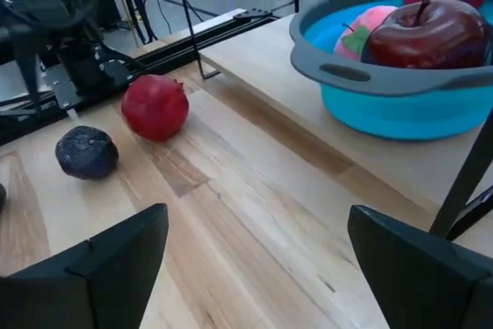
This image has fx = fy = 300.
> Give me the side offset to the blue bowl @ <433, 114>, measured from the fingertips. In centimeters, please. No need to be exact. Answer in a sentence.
Compared with the fingertips, the blue bowl @ <433, 114> sits off to the side by 13 centimeters to the right.
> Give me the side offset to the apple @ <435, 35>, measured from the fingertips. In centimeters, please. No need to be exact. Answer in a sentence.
Compared with the fingertips, the apple @ <435, 35> sits off to the side by 12 centimeters to the right.
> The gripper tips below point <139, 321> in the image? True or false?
False.
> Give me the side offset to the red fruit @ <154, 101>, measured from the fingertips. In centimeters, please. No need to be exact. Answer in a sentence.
Compared with the fingertips, the red fruit @ <154, 101> sits off to the side by 10 centimeters to the left.
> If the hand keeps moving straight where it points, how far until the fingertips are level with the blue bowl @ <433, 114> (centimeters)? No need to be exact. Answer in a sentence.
Along where the gripper points, the separation between its tips and the blue bowl @ <433, 114> is 11 centimeters.
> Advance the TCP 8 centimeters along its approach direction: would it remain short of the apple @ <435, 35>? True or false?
True
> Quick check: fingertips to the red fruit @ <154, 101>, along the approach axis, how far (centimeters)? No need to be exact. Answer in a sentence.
The fingertips would draw level with the red fruit @ <154, 101> after a forward move of 25 centimeters.
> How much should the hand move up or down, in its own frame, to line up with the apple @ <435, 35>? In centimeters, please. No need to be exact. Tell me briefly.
Move 7 centimeters up.
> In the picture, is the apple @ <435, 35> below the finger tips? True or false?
False.
